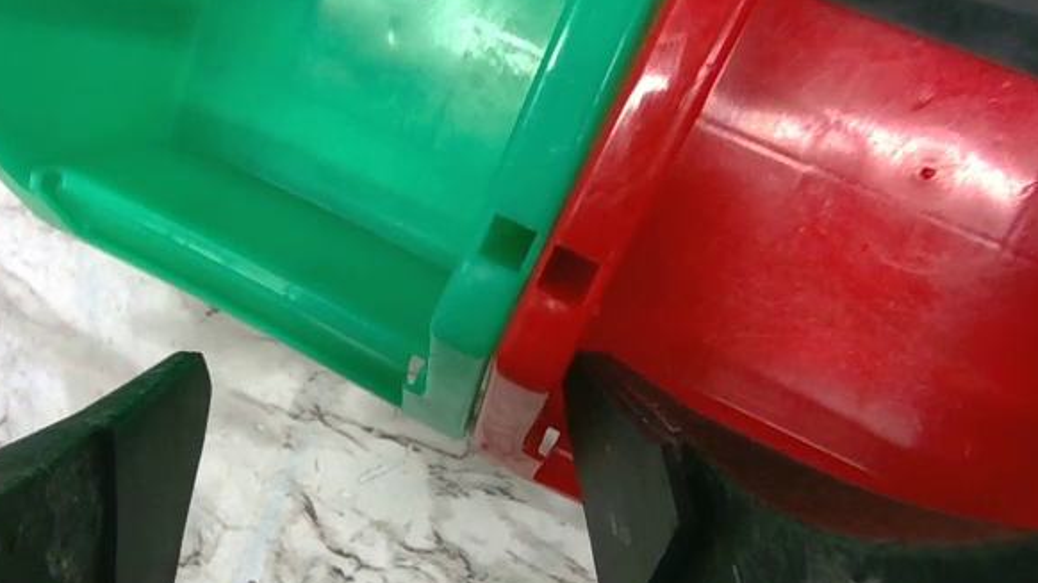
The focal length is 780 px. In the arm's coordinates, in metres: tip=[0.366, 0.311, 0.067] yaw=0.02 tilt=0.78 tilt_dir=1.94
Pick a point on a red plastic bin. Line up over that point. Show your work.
Red plastic bin: at (860, 246)
Going straight down, the gripper lands at: (396, 359)
Offset right in the picture ≈ 0.090 m
Offset up in the picture ≈ 0.021 m
Picture right, in the arm's axes = (cos(yaw), sin(yaw)) = (cos(0.02), sin(0.02)) = (1.000, 0.020)
Picture up, in the arm's axes = (-sin(yaw), cos(yaw)) = (-0.020, 1.000)
Move = offset right × picture right + offset up × picture up = 0.090 × (1.000, 0.020) + 0.021 × (-0.020, 1.000) = (0.090, 0.023) m
Goal = tip + move = (0.366, 0.311) + (0.090, 0.023) = (0.456, 0.334) m
Distance to move = √(0.090² + 0.023²) = 0.093 m
Lined up to begin with (within 0.02 m)? 0.093 ≥ 0.02, so no
